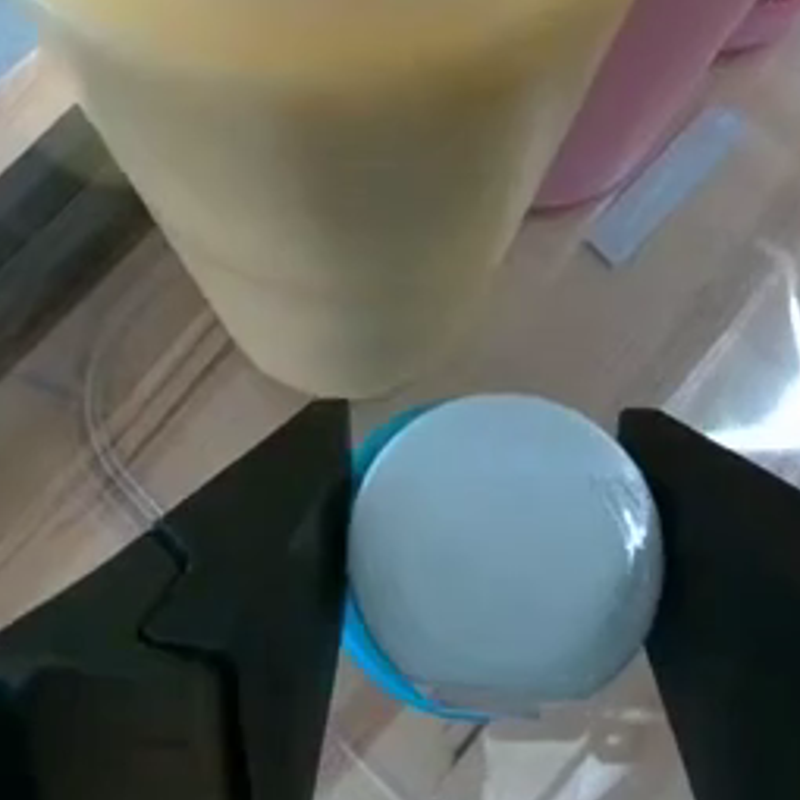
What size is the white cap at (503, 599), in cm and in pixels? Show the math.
Actual size ≈ 2.6 cm
Edges: (503, 396), (503, 716)
Size in pixels = 716 - 396 = 320 px
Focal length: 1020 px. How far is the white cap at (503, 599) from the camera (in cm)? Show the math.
Depth = focal length * actual size / size in pixels = 1020 * 2.6 / 320 = 8.3 cm
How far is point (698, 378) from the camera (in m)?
0.188
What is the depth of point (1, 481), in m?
0.181
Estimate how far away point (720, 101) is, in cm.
19.8
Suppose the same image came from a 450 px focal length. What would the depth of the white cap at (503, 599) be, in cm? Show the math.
Depth = focal length * actual size / size in pixels = 450 * 2.6 / 320 = 3.7 cm
